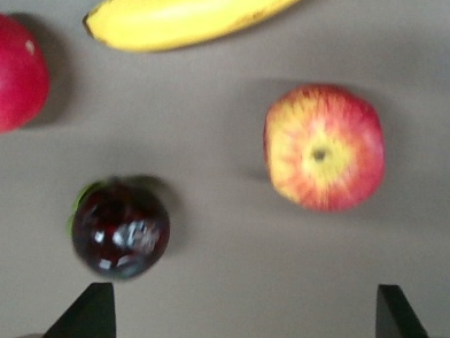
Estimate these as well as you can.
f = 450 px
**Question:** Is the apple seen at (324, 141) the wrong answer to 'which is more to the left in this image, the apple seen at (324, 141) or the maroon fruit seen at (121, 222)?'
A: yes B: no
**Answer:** A

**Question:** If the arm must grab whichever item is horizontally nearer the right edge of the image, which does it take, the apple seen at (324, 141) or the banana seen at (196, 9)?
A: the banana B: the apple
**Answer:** B

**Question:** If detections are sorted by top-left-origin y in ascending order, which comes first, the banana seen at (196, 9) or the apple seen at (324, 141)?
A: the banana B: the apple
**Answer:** A

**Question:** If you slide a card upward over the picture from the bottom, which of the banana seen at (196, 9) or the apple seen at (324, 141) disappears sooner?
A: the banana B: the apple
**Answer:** B

